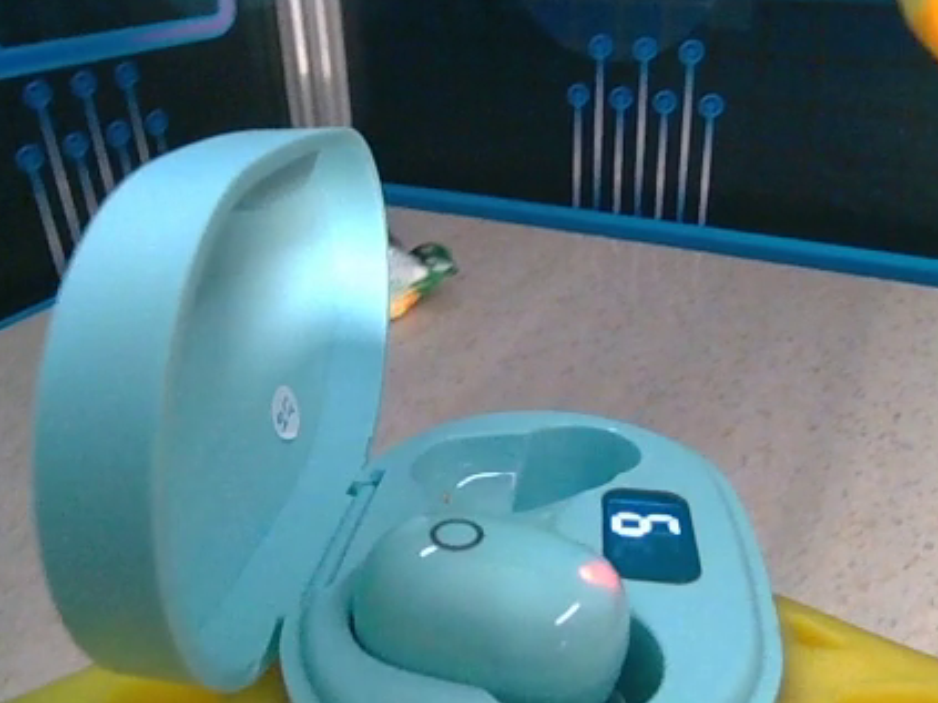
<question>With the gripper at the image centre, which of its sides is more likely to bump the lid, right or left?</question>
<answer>left</answer>
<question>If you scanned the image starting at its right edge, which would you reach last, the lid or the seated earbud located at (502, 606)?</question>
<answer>the lid</answer>
